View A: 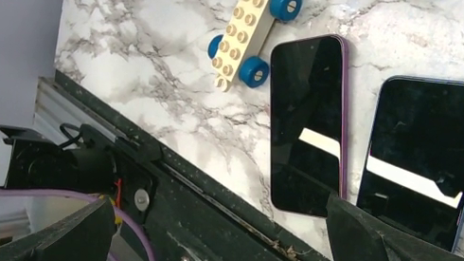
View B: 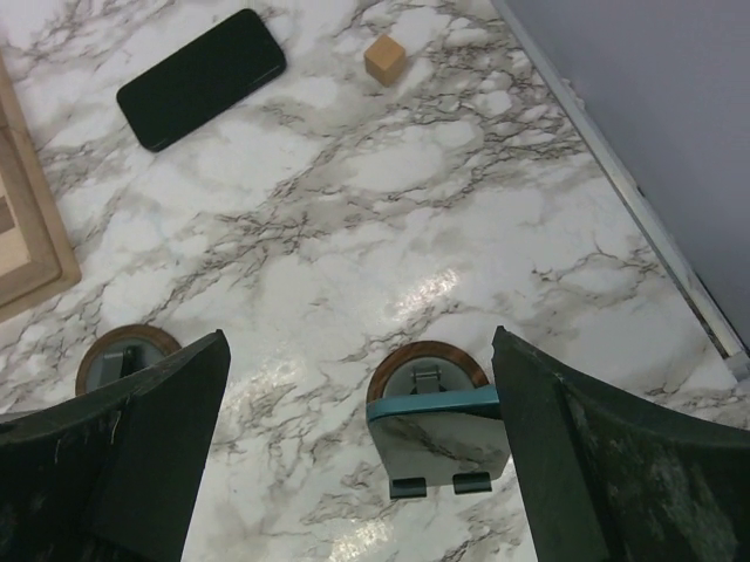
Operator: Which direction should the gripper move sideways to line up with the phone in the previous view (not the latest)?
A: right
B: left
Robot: A: right
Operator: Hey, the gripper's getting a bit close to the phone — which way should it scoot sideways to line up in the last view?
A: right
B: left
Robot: B: left
